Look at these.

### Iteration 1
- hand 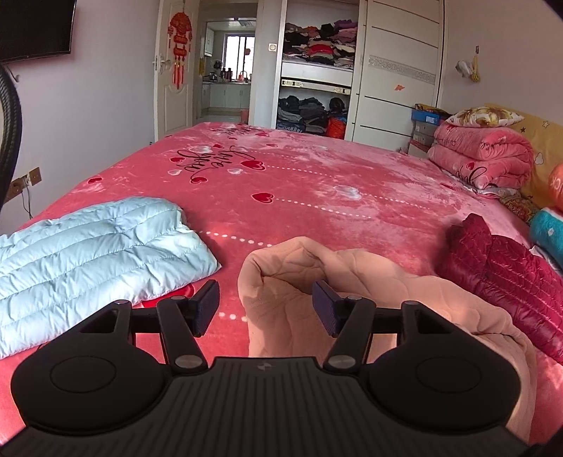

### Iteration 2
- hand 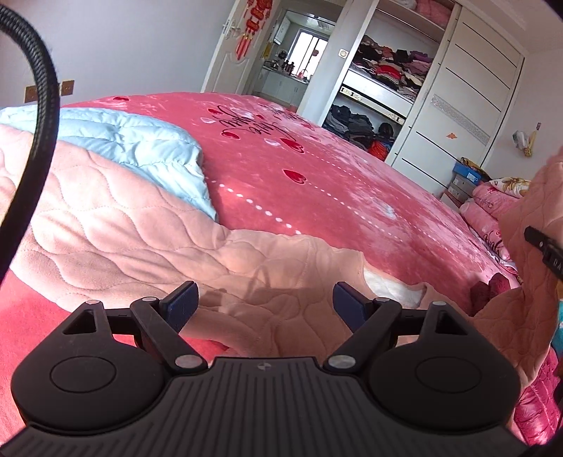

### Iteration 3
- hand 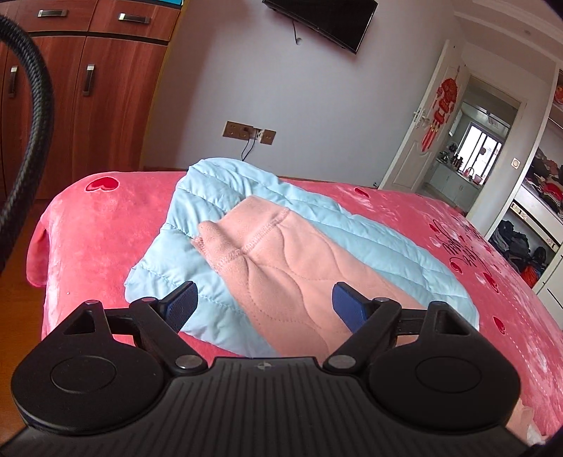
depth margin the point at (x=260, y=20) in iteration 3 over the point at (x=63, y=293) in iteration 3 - 0.8 metres
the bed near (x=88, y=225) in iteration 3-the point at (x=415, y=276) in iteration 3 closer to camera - the bed near (x=88, y=225) in iteration 3
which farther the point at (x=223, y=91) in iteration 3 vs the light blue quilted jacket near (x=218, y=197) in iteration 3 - the point at (x=223, y=91) in iteration 3
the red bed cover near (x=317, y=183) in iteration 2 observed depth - 0.5 metres
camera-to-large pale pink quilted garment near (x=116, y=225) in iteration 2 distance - 0.2 metres
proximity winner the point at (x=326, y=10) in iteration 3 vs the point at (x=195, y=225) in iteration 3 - the point at (x=195, y=225) in iteration 3
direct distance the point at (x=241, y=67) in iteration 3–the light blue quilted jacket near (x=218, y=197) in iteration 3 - 1.1 metres
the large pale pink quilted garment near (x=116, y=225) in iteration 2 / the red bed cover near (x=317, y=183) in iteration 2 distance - 0.4 metres
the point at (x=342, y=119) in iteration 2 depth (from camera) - 2.2 metres
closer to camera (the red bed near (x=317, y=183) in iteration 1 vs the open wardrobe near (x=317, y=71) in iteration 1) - the red bed
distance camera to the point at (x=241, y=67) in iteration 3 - 1.1 metres
